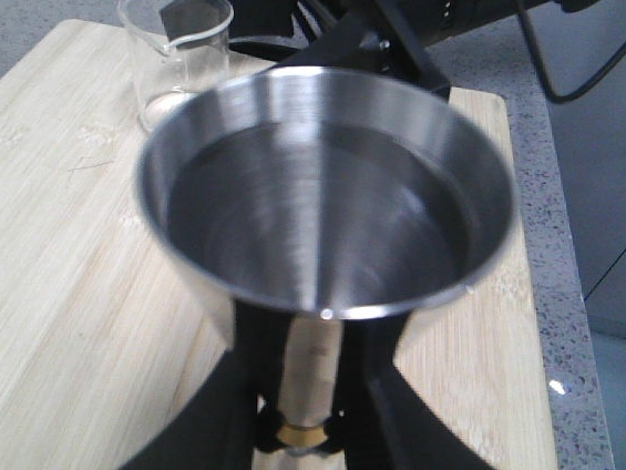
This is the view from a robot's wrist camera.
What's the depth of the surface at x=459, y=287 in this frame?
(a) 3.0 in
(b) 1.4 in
a
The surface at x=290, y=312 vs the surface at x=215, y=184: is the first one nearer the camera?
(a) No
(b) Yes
b
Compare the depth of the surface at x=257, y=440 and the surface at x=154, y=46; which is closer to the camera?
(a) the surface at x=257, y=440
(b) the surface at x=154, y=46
a
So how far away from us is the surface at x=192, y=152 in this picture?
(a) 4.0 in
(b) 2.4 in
a
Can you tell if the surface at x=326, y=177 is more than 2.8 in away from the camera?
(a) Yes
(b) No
a
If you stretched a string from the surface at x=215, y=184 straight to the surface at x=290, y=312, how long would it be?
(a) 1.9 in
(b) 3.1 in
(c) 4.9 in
a
